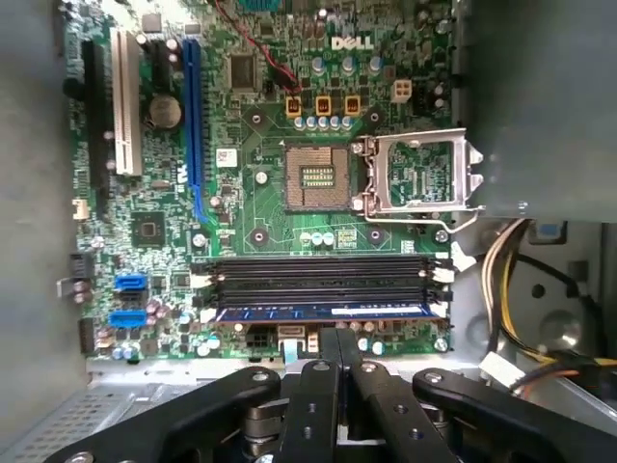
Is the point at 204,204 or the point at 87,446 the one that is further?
the point at 204,204

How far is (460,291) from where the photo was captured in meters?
0.259

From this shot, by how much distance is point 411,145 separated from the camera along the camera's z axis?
0.761 ft

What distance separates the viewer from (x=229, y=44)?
237 mm

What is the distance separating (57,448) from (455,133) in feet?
0.889

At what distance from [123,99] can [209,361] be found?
17.7 cm

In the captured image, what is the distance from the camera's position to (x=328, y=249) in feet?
0.808

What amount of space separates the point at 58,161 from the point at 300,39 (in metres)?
0.169

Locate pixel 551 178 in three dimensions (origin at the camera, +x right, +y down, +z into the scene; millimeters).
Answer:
(101, -24, 157)

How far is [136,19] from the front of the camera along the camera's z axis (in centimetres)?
23.4

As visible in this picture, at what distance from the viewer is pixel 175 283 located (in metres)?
0.248

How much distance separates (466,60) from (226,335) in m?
0.236

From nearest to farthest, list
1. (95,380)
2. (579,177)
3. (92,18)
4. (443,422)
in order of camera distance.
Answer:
(443,422), (579,177), (92,18), (95,380)

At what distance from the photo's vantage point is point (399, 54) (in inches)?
9.35

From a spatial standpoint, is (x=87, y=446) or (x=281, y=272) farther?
(x=281, y=272)

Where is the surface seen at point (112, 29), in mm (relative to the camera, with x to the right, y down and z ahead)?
(-117, -123, 224)

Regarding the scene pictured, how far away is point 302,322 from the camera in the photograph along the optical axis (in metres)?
0.227

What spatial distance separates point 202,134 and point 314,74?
0.262 ft

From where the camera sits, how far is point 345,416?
0.117 meters

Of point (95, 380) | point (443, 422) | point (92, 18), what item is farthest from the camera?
point (95, 380)

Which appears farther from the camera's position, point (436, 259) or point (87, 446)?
point (436, 259)

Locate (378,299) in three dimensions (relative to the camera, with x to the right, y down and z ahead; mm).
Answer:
(44, 41, 244)
